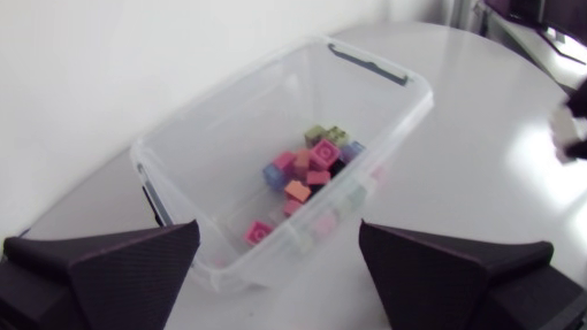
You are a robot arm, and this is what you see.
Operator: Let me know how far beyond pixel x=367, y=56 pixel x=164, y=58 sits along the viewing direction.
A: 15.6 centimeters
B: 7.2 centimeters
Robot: A
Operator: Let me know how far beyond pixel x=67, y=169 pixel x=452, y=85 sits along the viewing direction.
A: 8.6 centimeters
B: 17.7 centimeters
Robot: A
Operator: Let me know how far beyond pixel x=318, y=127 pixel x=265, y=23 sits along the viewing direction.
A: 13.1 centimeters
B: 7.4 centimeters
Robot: A
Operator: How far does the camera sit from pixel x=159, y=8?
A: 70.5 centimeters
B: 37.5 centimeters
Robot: B
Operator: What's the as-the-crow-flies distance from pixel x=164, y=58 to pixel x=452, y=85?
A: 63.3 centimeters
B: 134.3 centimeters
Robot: A
